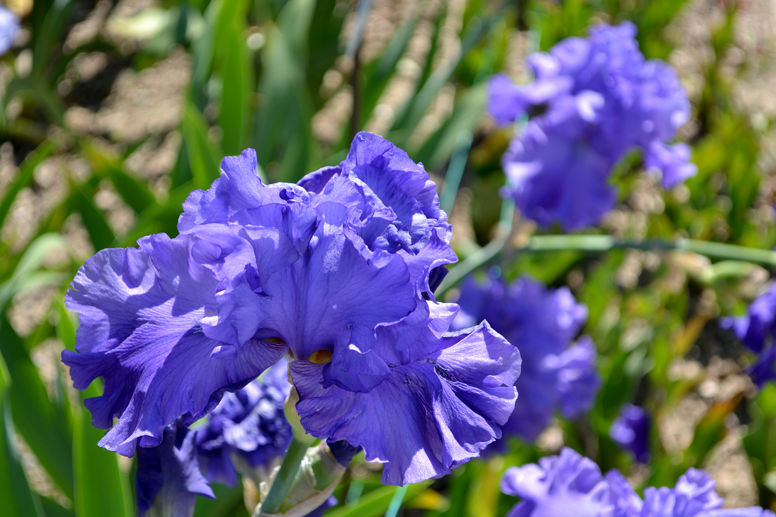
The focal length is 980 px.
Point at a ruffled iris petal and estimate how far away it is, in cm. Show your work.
Location: (420, 406)
Endpoints: (305, 428), (513, 388)
Size in the image = sqrt((513 - 305)^2 + (428 - 388)^2) = 212 px
Actual size ≈ 6.7 cm
Distance = focal length * actual size / size in the image = 980 * 6.7 / 212 = 31.0 cm
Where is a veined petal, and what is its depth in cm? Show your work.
Location: (152, 341)
Endpoints: (141, 240), (160, 440)
Size in the image = sqrt((160 - 141)^2 + (440 - 240)^2) = 201 px
Actual size ≈ 6.3 cm
Distance = focal length * actual size / size in the image = 980 * 6.3 / 201 = 30.7 cm
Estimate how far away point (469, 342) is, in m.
0.31
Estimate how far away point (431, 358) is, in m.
0.31
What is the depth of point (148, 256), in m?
0.31
